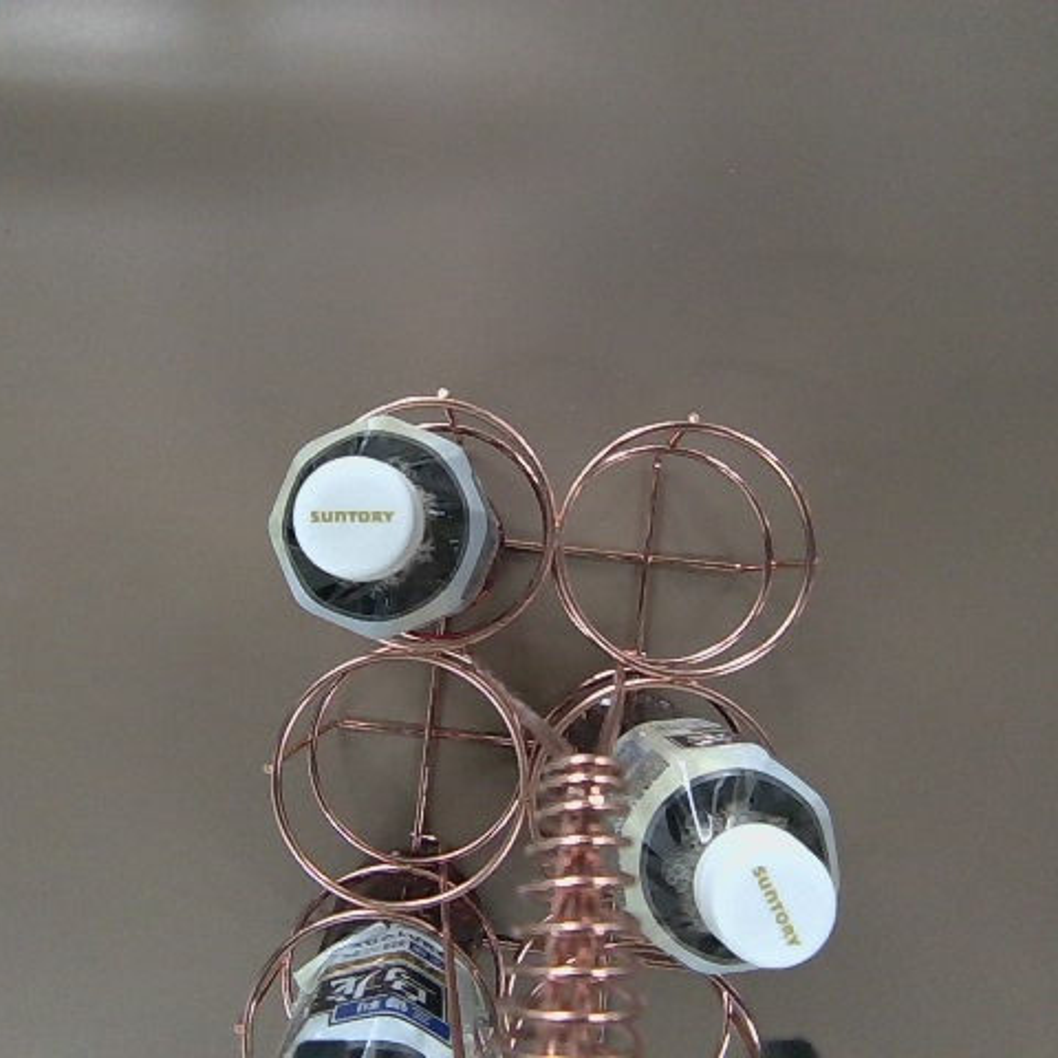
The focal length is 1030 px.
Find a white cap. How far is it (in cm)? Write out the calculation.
Location: (768, 898)
Edge pixels: (724, 940), (807, 849)
Span in pixels = sqrt((807 - 724)^2 + (940 - 849)^2) = 123 px
Physical span ≈ 3.0 cm
Distance from the camera = focal length * physical span / span in pixels = 1030 * 3.0 / 123 = 25.1 cm
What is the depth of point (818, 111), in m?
0.467
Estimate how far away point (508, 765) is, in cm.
45.5
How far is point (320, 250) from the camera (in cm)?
47.2
